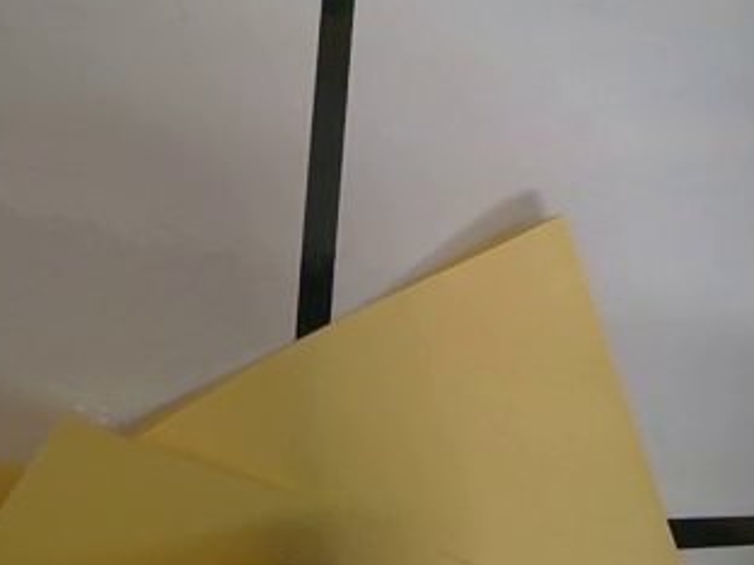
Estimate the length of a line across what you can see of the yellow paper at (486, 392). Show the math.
True size: about 4.0 cm
Edge pixels: (428, 540), (554, 221)
Apparent size = sqrt((554 - 428)^2 + (540 - 221)^2) = 343 px
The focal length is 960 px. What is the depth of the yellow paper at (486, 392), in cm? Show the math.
Distance from the camera = focal length * true size / apparent size = 960 * 4.0 / 343 = 11.2 cm
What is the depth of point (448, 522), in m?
0.10
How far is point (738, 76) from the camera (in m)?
0.13
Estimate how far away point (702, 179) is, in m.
0.13
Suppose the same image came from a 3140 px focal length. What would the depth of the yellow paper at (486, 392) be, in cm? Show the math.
Distance from the camera = focal length * true size / apparent size = 3140 * 4.0 / 343 = 36.6 cm
